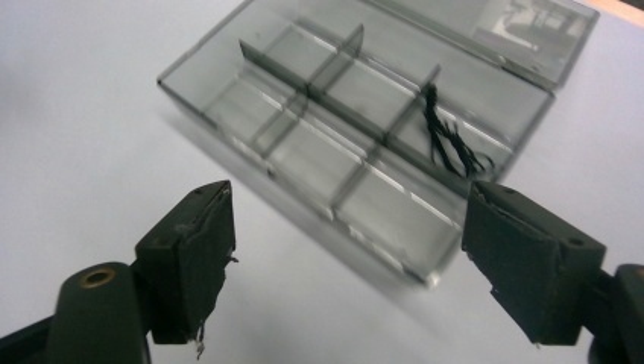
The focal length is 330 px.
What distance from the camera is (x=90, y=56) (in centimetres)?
25.7

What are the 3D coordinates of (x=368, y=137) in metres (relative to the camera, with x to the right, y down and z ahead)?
(0.030, -0.029, 0.214)

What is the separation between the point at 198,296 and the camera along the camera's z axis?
0.239 feet

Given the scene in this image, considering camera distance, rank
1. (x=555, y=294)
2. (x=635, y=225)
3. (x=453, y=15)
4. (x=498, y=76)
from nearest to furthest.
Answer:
(x=555, y=294) < (x=635, y=225) < (x=498, y=76) < (x=453, y=15)

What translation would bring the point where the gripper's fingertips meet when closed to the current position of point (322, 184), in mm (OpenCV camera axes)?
(-8, -5, 93)

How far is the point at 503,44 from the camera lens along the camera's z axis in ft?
0.76

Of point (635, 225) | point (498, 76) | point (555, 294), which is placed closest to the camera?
point (555, 294)

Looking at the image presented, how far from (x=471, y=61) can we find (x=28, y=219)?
1.031 ft

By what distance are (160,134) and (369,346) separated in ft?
0.62

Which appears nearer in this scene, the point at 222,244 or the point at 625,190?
the point at 222,244

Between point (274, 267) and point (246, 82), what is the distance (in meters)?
0.13

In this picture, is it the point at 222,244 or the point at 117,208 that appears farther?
the point at 117,208

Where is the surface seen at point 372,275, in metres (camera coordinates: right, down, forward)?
(0.029, 0.053, 0.186)

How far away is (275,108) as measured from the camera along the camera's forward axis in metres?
0.23

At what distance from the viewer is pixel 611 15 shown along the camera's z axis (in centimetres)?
23.9

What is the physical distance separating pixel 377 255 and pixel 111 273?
146mm

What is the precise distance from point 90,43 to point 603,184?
37.7 cm

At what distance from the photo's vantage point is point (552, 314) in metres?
0.07

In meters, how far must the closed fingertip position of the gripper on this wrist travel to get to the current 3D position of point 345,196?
0.09

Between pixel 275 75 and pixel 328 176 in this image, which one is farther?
pixel 275 75

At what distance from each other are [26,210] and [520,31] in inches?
14.19

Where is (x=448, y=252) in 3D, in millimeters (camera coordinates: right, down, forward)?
(72, 40, 187)

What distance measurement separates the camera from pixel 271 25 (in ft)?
0.84

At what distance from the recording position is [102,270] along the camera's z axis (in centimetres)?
6.7

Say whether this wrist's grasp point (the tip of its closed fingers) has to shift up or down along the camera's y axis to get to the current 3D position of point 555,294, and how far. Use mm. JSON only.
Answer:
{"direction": "down", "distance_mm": 17}

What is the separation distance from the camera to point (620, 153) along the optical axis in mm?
202

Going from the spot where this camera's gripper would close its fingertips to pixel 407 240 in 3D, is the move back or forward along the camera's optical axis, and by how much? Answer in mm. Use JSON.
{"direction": "forward", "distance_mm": 79}
